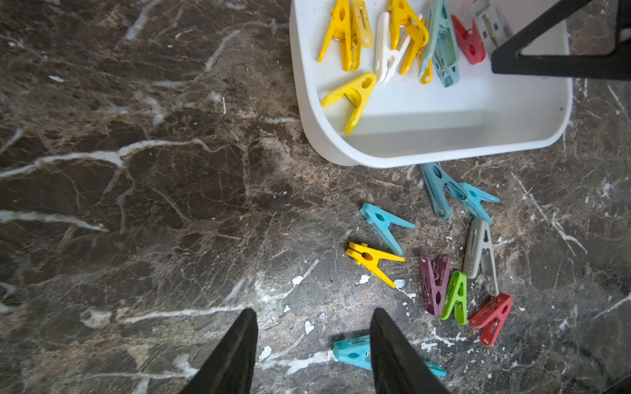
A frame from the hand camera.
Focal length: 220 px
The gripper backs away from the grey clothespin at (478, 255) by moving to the left.
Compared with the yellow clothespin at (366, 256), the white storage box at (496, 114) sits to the right in the photo.
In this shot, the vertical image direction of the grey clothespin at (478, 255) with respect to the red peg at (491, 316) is up.
